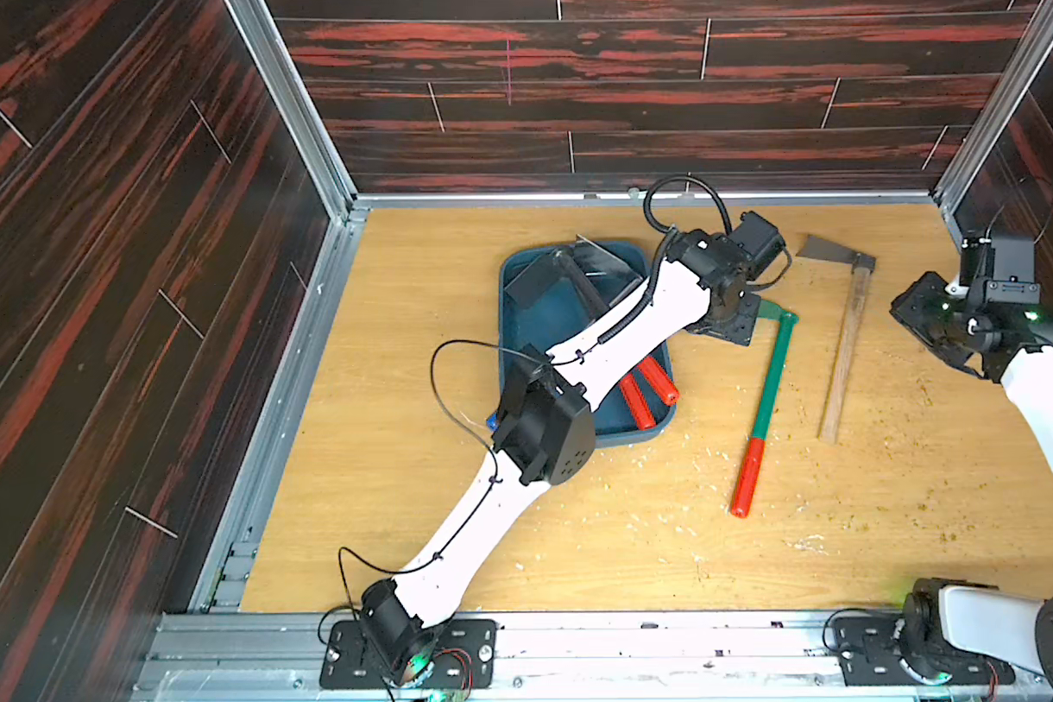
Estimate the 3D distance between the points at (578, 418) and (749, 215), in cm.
33.5
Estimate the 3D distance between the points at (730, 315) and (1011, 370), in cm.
31.5
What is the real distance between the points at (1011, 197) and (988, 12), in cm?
30.6
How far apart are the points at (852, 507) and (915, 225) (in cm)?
56.5
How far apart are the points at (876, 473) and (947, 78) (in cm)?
65.2
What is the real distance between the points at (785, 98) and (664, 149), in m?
0.233
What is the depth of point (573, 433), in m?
0.580
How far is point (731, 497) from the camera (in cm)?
87.2
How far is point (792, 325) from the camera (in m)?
1.035
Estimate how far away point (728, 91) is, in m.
1.061
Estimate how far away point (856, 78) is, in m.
1.039
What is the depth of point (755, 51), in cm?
99.5
